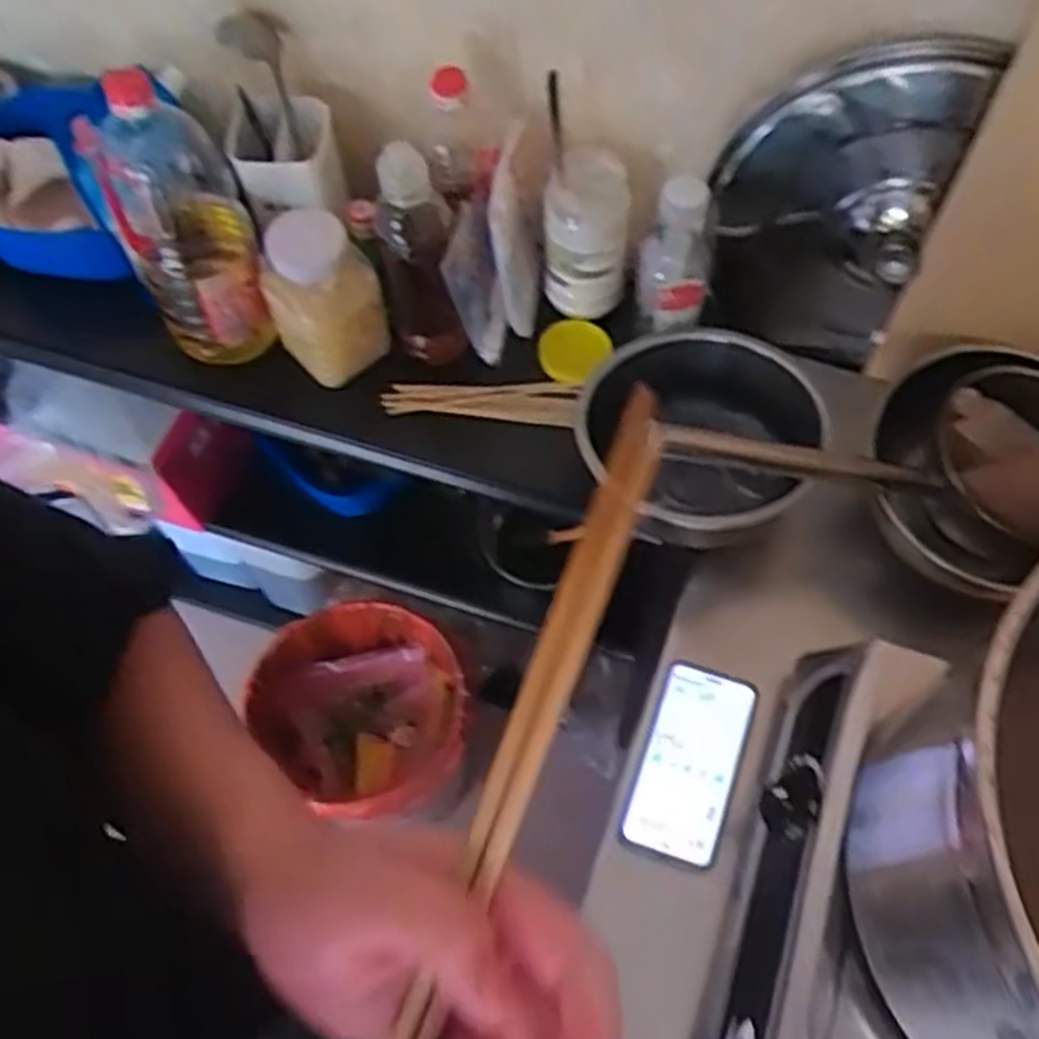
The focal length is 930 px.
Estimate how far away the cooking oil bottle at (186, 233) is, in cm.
85.6
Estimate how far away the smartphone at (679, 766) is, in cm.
79.7
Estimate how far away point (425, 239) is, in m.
0.845
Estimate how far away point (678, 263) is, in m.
0.852
